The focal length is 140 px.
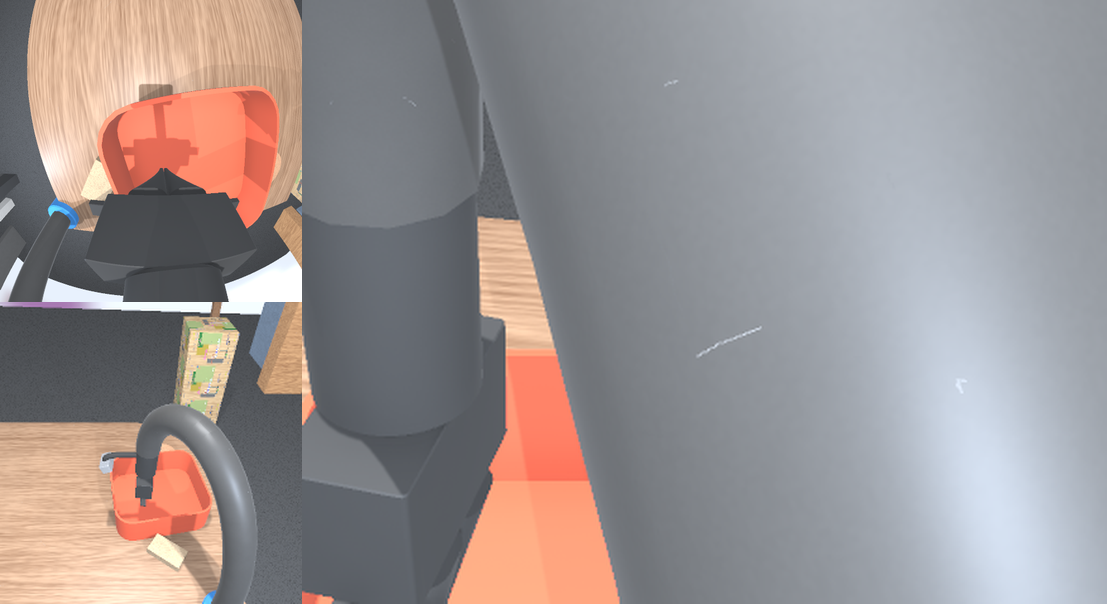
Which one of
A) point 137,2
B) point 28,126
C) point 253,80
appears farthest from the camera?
point 28,126

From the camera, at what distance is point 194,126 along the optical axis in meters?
0.238

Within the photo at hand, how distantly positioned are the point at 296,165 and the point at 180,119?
0.421 metres

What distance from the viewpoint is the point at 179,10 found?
162mm

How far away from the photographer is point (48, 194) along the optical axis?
3.591ft

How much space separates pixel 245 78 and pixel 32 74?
16.59 inches

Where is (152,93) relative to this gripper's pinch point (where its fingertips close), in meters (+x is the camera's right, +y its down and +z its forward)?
(-0.011, -0.118, 0.065)

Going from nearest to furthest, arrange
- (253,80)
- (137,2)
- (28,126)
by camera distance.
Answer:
(137,2) < (253,80) < (28,126)

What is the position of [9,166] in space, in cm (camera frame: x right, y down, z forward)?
(-151.7, 17.2, 98.9)

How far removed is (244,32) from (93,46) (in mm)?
288

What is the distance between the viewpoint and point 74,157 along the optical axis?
258 mm

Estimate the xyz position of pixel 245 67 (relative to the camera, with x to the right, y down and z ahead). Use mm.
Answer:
(179, -160, 198)

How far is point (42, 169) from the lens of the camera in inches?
39.19

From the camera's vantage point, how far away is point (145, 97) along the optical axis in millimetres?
223

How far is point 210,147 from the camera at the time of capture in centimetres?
25.2

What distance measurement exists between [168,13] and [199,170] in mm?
303

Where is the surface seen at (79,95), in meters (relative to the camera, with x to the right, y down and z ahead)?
(-0.126, -0.097, 0.217)

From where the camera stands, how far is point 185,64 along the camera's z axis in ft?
0.664

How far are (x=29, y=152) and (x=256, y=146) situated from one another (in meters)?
1.451

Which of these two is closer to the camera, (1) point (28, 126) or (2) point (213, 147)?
(2) point (213, 147)

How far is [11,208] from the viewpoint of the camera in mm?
1107

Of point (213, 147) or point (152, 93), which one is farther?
point (213, 147)

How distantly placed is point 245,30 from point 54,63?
0.378m

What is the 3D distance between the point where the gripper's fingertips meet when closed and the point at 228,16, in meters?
0.317

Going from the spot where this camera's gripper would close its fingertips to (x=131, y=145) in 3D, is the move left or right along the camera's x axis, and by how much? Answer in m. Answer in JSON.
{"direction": "left", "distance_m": 0.048}
